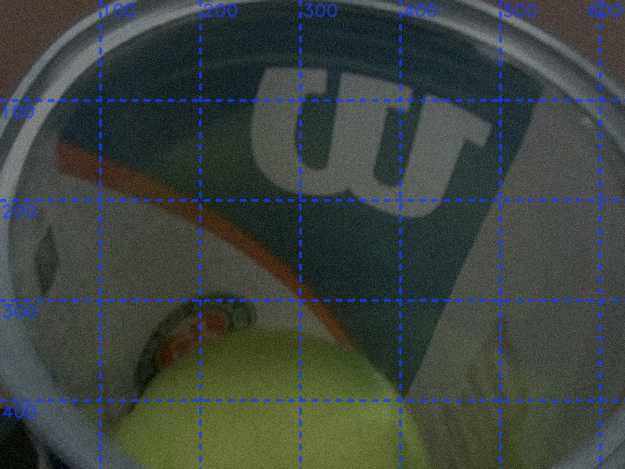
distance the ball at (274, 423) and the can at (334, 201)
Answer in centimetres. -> 5.0 cm.
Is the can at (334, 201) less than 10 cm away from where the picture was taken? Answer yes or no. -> No.
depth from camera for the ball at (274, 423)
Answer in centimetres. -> 16.3 cm.
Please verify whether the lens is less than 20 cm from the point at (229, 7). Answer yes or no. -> Yes.
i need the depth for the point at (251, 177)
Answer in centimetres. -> 17.4 cm.
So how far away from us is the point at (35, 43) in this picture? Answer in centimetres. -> 37.4 cm.
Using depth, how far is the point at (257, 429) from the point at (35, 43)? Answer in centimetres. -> 27.9 cm.
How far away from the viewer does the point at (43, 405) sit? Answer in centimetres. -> 10.5 cm.
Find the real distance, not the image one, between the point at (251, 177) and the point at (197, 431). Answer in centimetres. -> 5.5 cm.
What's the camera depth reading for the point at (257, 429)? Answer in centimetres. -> 16.2 cm.
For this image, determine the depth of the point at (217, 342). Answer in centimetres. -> 18.0 cm.
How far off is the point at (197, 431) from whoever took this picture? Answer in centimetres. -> 16.2 cm.
